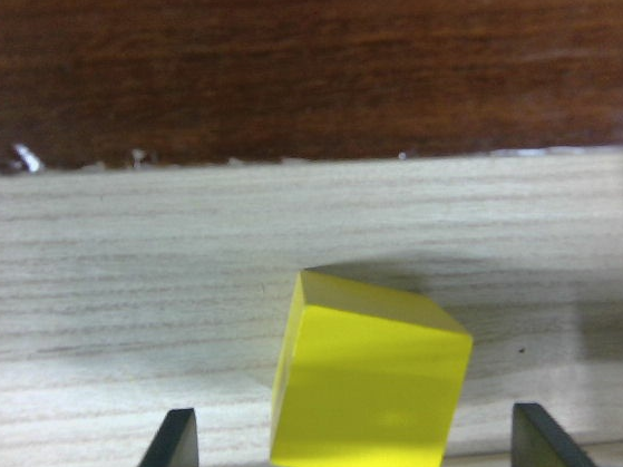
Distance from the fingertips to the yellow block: 25 millimeters.
